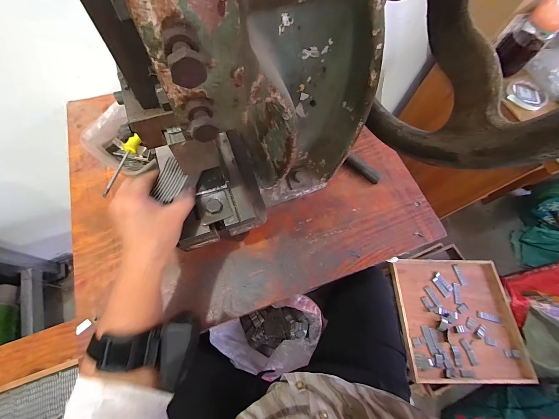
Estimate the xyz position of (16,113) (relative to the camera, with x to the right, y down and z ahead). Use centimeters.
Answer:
(-56.8, -20.7, 52.8)

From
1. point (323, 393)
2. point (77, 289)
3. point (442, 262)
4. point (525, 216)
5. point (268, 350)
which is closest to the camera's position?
point (323, 393)

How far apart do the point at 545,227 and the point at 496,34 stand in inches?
45.80

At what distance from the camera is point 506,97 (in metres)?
0.584

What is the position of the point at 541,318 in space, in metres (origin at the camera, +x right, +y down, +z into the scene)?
(0.953, 0.397, 0.891)

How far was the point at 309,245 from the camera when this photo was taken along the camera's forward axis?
1.342ft

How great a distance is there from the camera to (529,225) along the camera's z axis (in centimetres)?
127.2

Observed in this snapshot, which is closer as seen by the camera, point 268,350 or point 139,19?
point 139,19

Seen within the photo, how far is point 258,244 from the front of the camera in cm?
40.5

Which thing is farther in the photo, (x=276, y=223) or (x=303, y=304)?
(x=303, y=304)

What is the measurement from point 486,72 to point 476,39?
30 mm

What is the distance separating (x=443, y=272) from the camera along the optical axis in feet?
3.136

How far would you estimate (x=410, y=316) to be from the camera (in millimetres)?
893

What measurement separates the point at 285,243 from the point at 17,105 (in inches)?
25.05

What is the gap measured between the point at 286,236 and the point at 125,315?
0.245m

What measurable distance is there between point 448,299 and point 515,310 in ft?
0.956

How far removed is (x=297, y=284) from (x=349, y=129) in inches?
9.66

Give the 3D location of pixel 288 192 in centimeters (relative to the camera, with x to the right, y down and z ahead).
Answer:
(1.6, -3.0, 42.3)

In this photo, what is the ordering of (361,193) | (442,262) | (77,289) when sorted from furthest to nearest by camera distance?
1. (442,262)
2. (361,193)
3. (77,289)

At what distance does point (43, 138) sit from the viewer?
0.593 metres

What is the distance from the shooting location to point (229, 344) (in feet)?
2.125

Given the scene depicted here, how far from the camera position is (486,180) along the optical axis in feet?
2.378

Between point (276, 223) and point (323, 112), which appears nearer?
point (323, 112)
